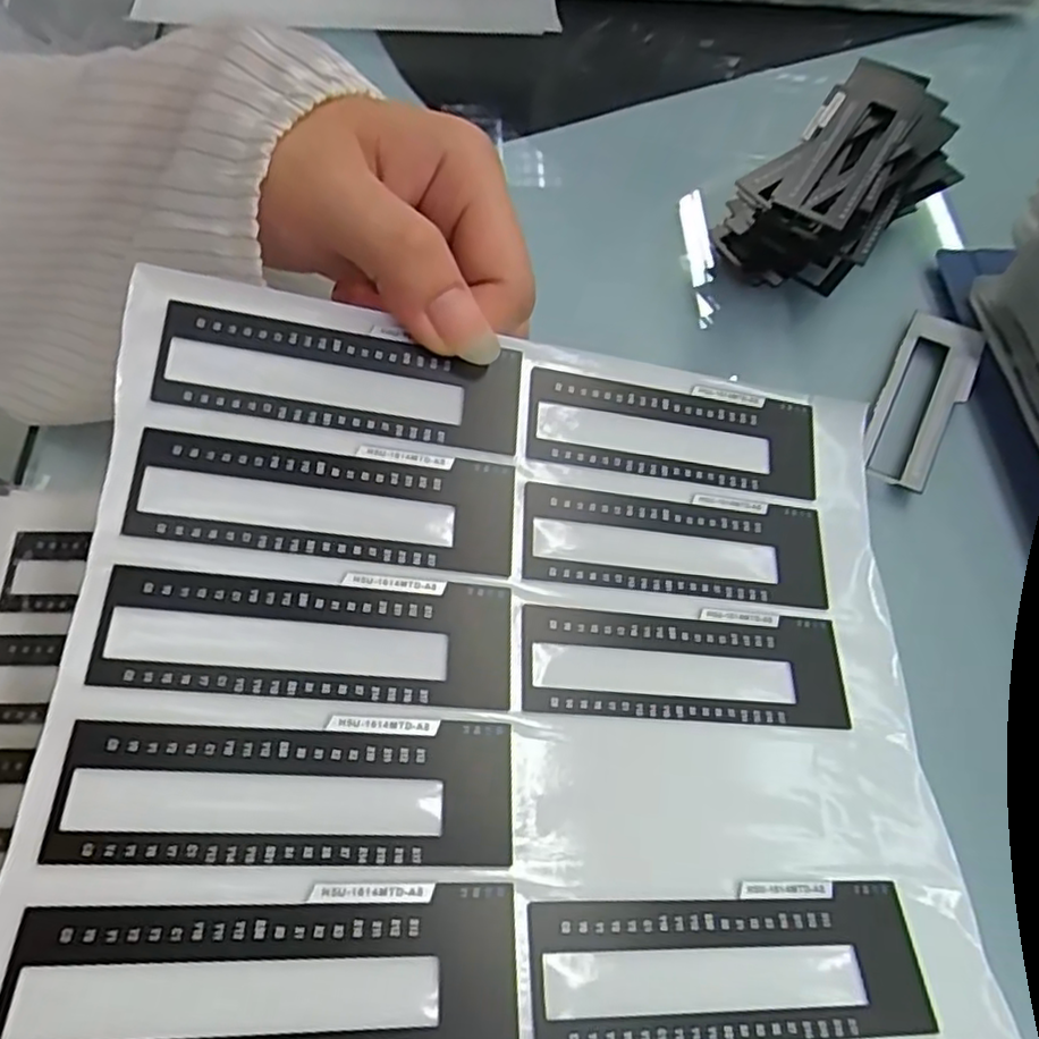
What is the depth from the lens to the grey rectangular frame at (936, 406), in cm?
28.4
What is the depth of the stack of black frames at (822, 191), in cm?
29.8
